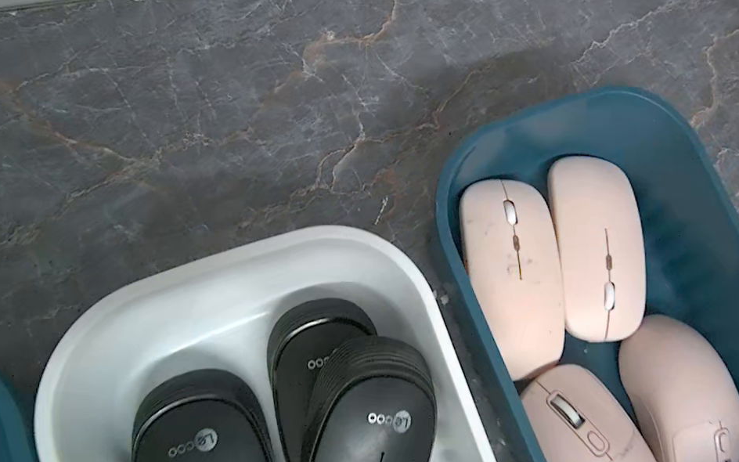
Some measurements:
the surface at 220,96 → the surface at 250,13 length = 5.5 centimeters.
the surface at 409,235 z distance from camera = 31.4 centimeters.
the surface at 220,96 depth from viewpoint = 32.9 centimeters.
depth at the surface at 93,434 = 22.8 centimeters.
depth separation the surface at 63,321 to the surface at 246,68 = 5.5 centimeters.
